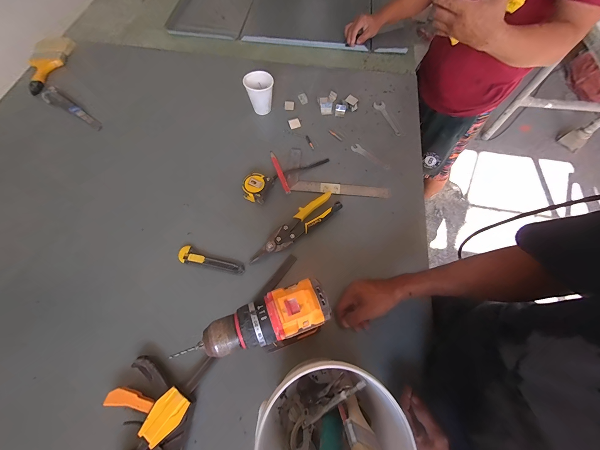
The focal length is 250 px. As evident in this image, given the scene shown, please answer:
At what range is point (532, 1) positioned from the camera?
2.079ft

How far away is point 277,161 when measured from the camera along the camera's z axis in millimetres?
660

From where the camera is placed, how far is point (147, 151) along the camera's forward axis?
2.704ft

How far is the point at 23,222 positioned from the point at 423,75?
1347mm

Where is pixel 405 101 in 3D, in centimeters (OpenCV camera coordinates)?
(31.4, -36.8, 75.9)

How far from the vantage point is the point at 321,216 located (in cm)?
57.4

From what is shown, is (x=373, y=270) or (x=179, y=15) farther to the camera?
(x=179, y=15)

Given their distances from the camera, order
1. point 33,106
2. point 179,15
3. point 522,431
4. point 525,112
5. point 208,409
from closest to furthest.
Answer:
1. point 522,431
2. point 208,409
3. point 33,106
4. point 179,15
5. point 525,112

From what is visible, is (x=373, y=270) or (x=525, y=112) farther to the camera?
(x=525, y=112)

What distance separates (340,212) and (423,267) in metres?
0.212

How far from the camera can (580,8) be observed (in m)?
0.552

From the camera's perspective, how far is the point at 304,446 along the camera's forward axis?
1.265 feet

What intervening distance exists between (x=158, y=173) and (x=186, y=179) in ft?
0.554

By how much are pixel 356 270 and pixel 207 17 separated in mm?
1032

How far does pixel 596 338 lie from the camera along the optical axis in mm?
254

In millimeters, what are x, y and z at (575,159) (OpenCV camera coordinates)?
(2027, -483, 1870)

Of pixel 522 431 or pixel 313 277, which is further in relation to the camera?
pixel 313 277

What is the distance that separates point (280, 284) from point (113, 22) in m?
1.104

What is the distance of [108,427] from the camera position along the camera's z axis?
1.783 feet

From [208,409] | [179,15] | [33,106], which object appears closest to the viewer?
[208,409]

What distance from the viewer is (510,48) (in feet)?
1.745

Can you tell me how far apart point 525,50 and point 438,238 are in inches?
45.11

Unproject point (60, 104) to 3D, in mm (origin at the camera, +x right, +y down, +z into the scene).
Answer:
(-694, -350, 741)
